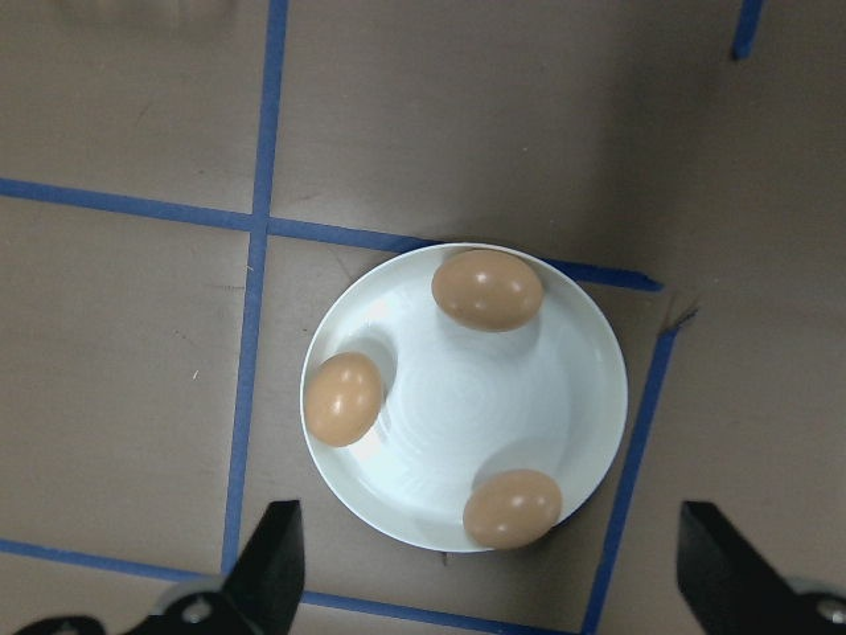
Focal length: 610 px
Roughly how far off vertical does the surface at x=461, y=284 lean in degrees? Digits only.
68
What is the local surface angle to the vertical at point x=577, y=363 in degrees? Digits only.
77
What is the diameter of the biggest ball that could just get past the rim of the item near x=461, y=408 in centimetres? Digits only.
18
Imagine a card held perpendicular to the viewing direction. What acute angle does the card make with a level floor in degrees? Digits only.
14
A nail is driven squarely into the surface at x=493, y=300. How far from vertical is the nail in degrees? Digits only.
1
